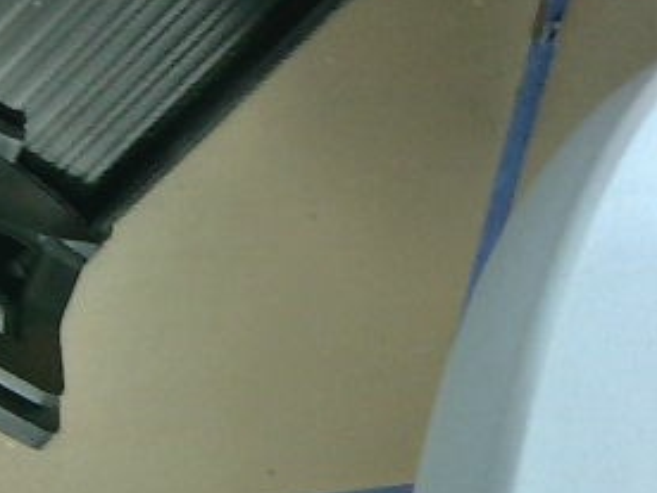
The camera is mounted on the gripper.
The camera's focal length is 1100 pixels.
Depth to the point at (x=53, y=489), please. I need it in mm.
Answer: 416
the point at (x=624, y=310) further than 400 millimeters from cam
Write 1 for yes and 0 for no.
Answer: 0
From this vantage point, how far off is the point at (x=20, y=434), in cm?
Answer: 29.4
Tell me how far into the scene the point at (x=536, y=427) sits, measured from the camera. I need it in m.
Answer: 0.182
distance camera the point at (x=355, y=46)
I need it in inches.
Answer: 14.0
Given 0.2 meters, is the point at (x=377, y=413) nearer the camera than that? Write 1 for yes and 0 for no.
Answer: 0
